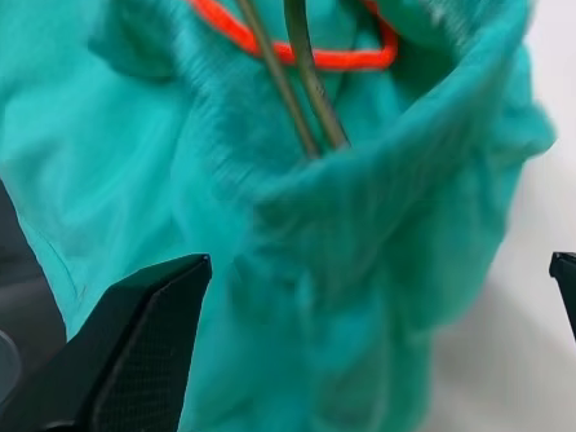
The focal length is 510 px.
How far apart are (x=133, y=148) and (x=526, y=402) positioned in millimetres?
142

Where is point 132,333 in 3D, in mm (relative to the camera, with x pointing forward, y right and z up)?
(72, -21, -16)

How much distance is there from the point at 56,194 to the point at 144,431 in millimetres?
87

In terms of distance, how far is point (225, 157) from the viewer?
3.64 inches

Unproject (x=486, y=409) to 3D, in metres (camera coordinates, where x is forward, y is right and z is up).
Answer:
(0.156, 0.063, -0.061)

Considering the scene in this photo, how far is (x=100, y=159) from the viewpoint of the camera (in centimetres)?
13.8

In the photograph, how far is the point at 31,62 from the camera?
142 mm

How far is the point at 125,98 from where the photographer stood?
142 mm

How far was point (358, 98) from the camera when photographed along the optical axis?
0.471 ft

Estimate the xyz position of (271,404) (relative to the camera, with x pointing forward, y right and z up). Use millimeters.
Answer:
(118, -4, -44)

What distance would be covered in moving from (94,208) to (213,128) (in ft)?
0.179

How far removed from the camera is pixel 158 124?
142 millimetres

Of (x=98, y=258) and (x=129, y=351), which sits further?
(x=98, y=258)

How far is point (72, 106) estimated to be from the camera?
0.137m

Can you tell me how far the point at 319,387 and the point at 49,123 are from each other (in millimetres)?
97

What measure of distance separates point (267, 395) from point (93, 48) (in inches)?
3.74

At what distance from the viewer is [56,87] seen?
5.49 inches

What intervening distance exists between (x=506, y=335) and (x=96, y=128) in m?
0.137

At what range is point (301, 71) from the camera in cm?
13.4

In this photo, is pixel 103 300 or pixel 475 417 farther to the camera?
pixel 475 417

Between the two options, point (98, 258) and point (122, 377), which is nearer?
point (122, 377)
